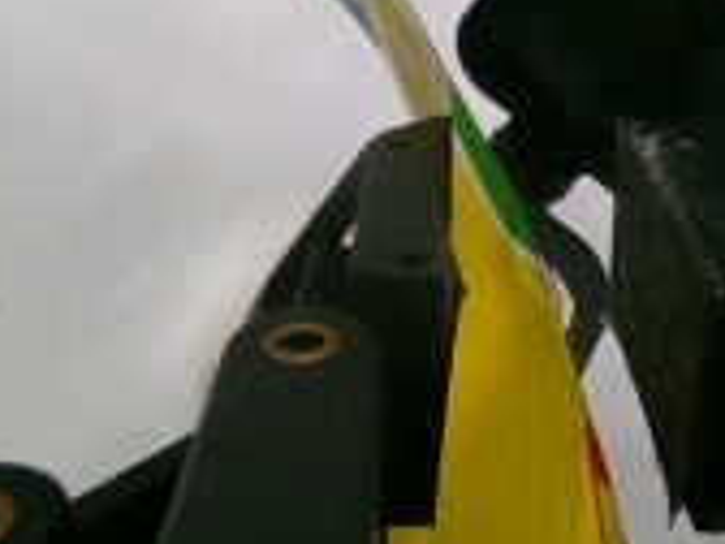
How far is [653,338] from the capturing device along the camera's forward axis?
94 mm

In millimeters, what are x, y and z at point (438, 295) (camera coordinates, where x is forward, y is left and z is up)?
(82, -7, -2)

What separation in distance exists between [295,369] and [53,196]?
226mm

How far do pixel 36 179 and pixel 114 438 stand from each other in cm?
7.8

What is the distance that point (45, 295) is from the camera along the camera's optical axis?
27.2cm

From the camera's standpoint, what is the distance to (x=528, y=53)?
208 mm

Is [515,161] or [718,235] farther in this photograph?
[515,161]

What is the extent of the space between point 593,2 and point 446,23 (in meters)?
0.153

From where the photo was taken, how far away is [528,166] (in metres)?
0.232

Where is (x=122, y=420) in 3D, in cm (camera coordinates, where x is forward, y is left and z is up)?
(26.9, 6.5, -4.0)

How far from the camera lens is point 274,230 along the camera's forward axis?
29.7cm

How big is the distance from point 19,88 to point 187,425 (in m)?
0.112

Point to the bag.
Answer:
(511,511)

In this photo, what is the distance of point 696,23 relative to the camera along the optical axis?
0.181 metres

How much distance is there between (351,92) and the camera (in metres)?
0.317

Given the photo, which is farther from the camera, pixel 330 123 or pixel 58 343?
pixel 330 123

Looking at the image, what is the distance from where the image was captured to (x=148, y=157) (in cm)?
29.1

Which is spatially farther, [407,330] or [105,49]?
[105,49]
